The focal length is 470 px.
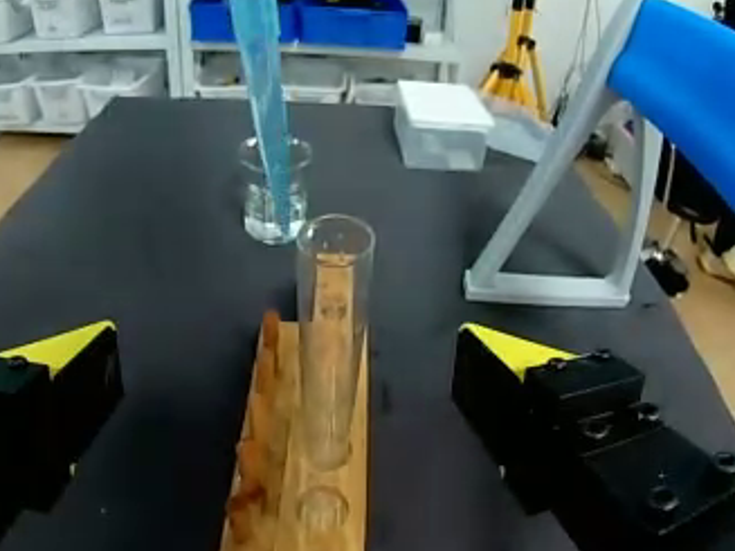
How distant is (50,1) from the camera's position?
4.592ft

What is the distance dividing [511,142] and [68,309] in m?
0.526

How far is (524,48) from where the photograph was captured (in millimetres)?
1784

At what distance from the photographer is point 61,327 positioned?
0.320m

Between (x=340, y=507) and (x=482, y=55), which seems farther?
(x=482, y=55)

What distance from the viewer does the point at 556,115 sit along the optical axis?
96.40 inches

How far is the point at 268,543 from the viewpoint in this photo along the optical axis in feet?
0.742

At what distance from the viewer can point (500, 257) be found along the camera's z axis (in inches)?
15.04

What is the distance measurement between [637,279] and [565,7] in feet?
7.327

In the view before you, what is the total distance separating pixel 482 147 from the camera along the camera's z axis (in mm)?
550

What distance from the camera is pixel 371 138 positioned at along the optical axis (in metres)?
0.612

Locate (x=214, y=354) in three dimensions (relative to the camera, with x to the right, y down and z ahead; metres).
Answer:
(-0.109, 0.061, 0.334)

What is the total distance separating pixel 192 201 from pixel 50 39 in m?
1.835

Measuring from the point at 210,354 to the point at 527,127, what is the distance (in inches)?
19.93

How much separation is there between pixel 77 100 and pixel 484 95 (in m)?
1.851

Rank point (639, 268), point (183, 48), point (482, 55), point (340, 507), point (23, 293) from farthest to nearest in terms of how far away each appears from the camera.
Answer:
point (482, 55) → point (183, 48) → point (639, 268) → point (23, 293) → point (340, 507)

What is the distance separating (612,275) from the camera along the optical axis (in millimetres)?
406

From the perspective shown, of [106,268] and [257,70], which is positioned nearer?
[257,70]

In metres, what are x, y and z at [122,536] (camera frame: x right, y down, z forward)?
(-0.129, 0.162, 0.221)

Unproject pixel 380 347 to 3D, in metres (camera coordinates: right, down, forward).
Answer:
(0.011, 0.055, 0.359)

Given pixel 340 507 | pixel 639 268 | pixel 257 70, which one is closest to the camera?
pixel 257 70

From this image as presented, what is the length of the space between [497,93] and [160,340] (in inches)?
68.02
